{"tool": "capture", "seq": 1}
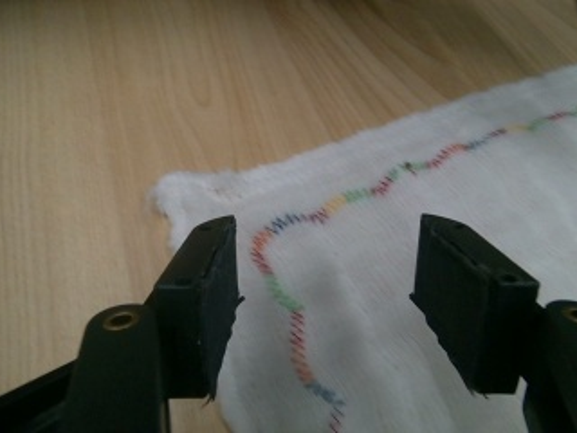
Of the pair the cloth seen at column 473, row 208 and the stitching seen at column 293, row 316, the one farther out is the cloth.
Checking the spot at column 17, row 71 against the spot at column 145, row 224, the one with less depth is the spot at column 145, row 224.
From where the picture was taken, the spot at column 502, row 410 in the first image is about 4.8in away.
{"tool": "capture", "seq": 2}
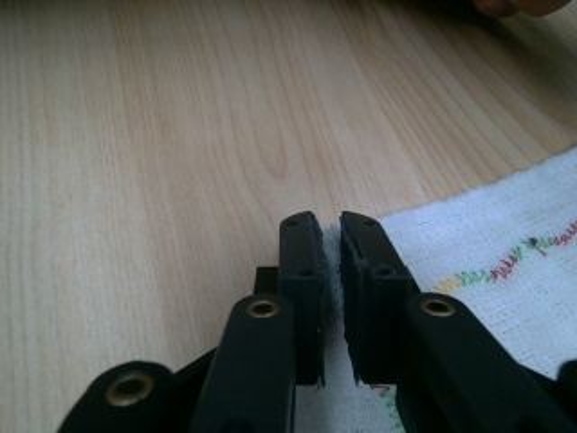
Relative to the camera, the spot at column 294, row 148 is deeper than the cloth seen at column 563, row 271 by 1.0in.
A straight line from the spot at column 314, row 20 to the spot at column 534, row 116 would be 4.0in long.
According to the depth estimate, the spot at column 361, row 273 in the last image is 3.0in from the camera.
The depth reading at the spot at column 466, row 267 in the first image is 3.0in.
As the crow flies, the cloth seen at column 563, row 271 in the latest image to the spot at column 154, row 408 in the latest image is 4.4in.
